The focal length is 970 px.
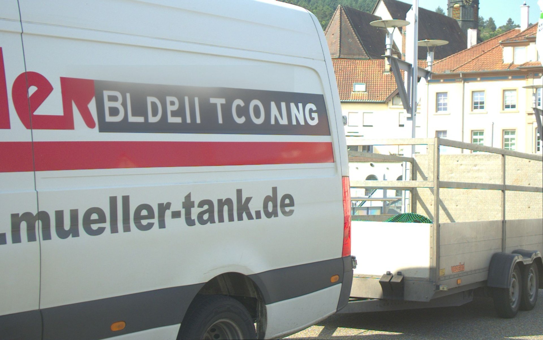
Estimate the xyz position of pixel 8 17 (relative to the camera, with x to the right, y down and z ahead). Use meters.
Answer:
(-1.27, -0.72, 4.69)

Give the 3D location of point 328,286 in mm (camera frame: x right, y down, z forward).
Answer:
(398, 800, 6548)

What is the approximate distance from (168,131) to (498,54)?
7072 cm

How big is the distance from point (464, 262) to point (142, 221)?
4503mm

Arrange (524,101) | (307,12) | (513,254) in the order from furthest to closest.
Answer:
(524,101) → (513,254) → (307,12)

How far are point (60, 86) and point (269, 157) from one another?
1692 mm

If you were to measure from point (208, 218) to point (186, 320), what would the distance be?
0.59 m

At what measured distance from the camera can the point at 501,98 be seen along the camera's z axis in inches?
2828

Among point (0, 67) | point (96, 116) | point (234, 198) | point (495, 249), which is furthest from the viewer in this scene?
point (495, 249)

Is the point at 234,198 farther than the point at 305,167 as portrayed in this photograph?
No

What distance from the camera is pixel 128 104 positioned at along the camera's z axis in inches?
205

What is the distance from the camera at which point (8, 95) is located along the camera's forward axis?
182 inches

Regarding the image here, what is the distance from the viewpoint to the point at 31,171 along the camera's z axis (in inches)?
184

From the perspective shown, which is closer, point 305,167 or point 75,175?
point 75,175

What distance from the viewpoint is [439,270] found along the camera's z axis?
28.0 feet

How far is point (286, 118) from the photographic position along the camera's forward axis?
21.3 ft

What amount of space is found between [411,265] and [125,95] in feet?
13.7

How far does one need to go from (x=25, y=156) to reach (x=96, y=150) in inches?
18.3

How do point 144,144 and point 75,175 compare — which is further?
point 144,144

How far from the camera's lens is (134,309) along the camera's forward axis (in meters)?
5.16

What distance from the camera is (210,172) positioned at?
18.6ft

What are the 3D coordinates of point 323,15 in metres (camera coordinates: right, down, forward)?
(0.38, -1.06, 6.85)

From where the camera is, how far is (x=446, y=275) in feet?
27.8
